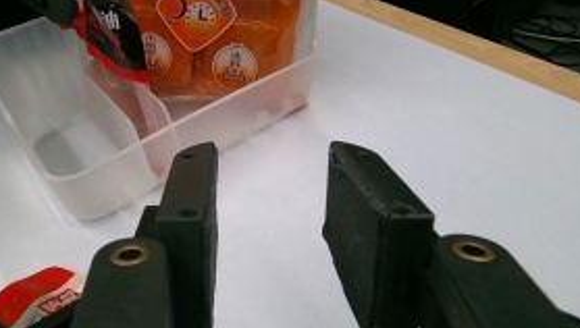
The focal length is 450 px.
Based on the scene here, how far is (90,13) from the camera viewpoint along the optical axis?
0.879ft

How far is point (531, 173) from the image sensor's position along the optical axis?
0.324 m

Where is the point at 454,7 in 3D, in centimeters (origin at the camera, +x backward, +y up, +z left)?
(-157.8, 53.1, -54.6)

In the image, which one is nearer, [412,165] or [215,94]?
[412,165]

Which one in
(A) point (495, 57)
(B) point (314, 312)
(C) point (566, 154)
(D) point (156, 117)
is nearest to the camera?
(B) point (314, 312)

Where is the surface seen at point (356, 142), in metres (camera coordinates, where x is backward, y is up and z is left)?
(-0.350, 0.017, -0.049)

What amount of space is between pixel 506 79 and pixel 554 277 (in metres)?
0.196

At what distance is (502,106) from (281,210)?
20.3cm

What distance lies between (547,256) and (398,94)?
17.1 centimetres

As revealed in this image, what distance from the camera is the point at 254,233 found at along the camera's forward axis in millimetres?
287

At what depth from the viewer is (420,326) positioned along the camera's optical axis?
0.259ft

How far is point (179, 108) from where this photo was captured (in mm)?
374

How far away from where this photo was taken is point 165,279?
0.204 ft

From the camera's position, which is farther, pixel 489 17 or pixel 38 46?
pixel 489 17

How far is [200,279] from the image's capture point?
7.4 cm

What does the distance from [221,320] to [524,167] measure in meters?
0.229

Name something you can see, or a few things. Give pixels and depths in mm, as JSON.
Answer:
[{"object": "bin", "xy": [1, 75], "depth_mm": 313}, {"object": "packet", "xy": [111, 40], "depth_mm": 260}]

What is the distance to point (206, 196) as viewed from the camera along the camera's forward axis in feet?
0.264
